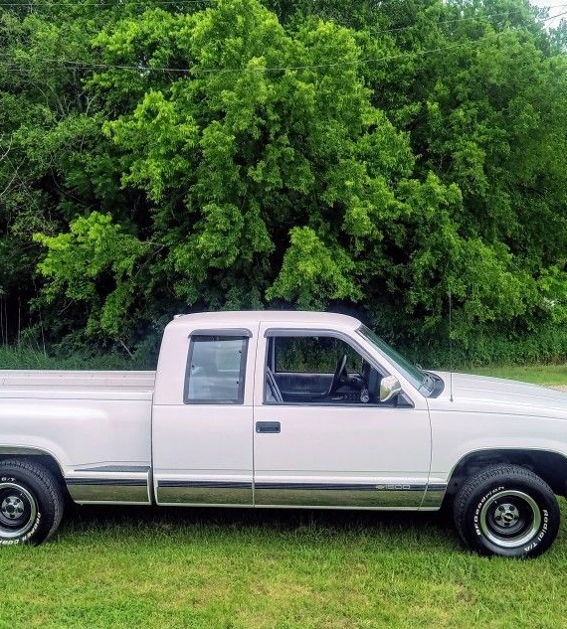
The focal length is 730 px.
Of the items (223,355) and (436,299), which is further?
(436,299)

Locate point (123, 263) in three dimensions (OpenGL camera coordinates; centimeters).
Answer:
(-387, 123, -1756)

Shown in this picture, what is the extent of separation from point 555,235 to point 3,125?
1609 cm

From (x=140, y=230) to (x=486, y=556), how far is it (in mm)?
16335

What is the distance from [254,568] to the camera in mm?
5279

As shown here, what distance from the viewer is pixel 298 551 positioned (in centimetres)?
557

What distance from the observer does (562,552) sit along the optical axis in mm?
5653

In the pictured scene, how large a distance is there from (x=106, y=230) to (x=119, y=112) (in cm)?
518

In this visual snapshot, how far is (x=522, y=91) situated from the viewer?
59.4ft

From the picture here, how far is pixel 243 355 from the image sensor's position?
569 centimetres

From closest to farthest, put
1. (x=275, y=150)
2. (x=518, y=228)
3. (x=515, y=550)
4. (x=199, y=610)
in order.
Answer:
1. (x=199, y=610)
2. (x=515, y=550)
3. (x=275, y=150)
4. (x=518, y=228)

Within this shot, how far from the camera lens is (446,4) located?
66.1 ft

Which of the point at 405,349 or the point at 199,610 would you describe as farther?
the point at 405,349

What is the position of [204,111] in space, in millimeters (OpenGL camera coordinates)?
(-1873, 4813, -17093)

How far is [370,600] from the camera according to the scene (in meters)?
4.82

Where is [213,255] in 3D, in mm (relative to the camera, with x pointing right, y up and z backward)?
(-1615, 1353, -16755)

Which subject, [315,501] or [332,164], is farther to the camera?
[332,164]

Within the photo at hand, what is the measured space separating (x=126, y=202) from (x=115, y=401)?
51.9 feet

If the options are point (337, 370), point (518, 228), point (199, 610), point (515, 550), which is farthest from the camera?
point (518, 228)

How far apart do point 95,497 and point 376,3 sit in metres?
18.6

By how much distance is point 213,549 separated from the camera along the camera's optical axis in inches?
222

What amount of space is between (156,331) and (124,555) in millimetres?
14744

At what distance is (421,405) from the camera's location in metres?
5.54
